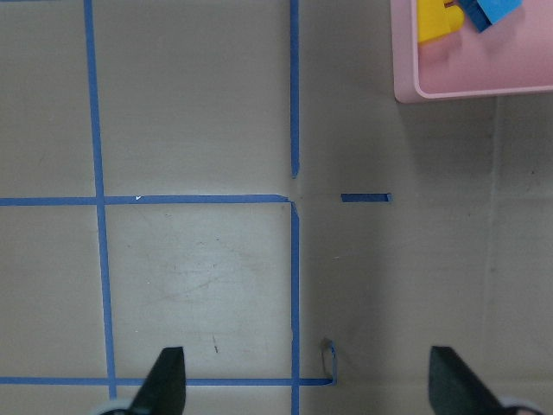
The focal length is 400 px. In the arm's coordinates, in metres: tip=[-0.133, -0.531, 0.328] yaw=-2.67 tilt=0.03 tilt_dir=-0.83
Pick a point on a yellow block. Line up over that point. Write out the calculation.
Yellow block: pixel (438, 21)
Spot straight below the gripper: (293, 233)
Offset right in the picture ≈ 0.158 m
Offset up in the picture ≈ 0.234 m
Picture right, in the arm's axes = (cos(yaw), sin(yaw)) = (cos(-2.67), sin(-2.67)) = (-0.891, -0.454)
Picture up, in the arm's axes = (-sin(yaw), cos(yaw)) = (0.454, -0.891)
Move = offset right × picture right + offset up × picture up = 0.158 × (-0.891, -0.454) + 0.234 × (0.454, -0.891) = (-0.035, -0.280) m
New position = tip + move = (-0.133, -0.531) + (-0.035, -0.280) = (-0.168, -0.811) m
Length of the move = √((-0.035)² + (-0.280)²) = 0.282 m
Lined up before the move (within 0.02 m)? 0.282 ≥ 0.02, so no
